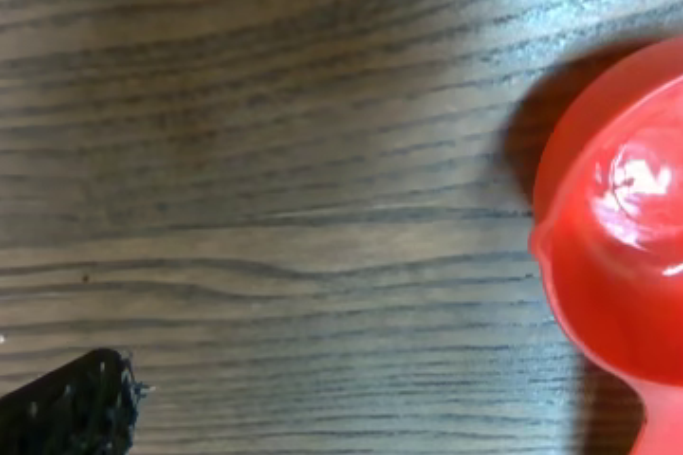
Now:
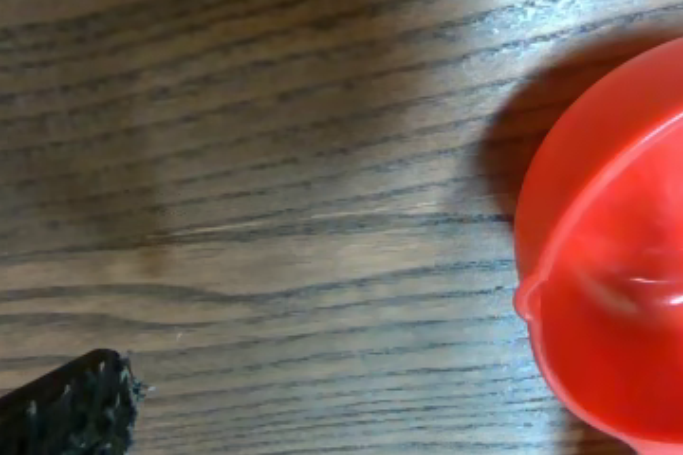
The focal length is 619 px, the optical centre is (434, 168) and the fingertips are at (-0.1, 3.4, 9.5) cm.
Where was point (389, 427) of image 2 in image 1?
[428, 398]
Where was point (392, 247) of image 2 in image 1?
[439, 236]
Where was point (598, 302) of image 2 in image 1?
[602, 262]
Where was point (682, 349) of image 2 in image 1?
[681, 313]
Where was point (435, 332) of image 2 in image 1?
[472, 313]
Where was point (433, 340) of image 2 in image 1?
[471, 320]
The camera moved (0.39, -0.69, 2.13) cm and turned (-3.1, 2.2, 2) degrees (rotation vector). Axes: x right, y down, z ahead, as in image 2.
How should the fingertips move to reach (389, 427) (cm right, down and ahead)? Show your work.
Match in image 1: (428, 398)
Lens distortion: small
Without the rotation = (428, 398) rotated by (3.1, -2.2, -2) degrees = (412, 361)
Parallax in y = 361 - 427 = -66 px
Pixels from centre = 361 - 168 = 193 px
Depth = (focal length * move down - pixels from centre * move ahead) / parallax = (619 * (-0.69) - 193 * 2.13) / (-66) = (-427.11 - 411.09) / (-66) = -838.2 / (-66) = 12.7 cm
Right of the camera = (x - centre x) * depth / focal length = (389 - 434) * 12.7 / 619 = -0.9 cm
Down from the camera = (y - centre y) * depth / focal length = (427 - 168) * 12.7 / 619 = 5.3 cm
Offset = (right, down, depth) - fingertips = (-0.9, 5.3, 12.7) - (-0.1, 3.4, 9.5) = (-0.8, 1.9, 3.2) cm
Would closing now pinch that exact spot? no
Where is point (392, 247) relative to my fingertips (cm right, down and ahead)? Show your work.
Match in image 1: (439, 236)
Lens distortion: small
Without the rotation = (439, 236) rotated by (3.1, -2.2, -2) degrees = (417, 202)
Parallax in y = 202 - 247 = -45 px
Pixels from centre = 202 - 168 = 34 px
Depth = (focal length * move down - pixels from centre * move ahead) / parallax = (619 * (-0.69) - 34 * 2.13) / (-45) = (-427.11 - 72.42) / (-45) = -499.53 / (-45) = 11.1 cm
Right of the camera = (x - centre x) * depth / focal length = (392 - 434) * 11.1 / 619 = -0.8 cm
Down from the camera = (y - centre y) * depth / focal length = (247 - 168) * 11.1 / 619 = 1.4 cm
Offset = (right, down, depth) - fingertips = (-0.8, 1.4, 11.1) - (-0.1, 3.4, 9.5) = (-0.7, -2.0, 1.6) cm
Would closing now pinch that exact spot? no
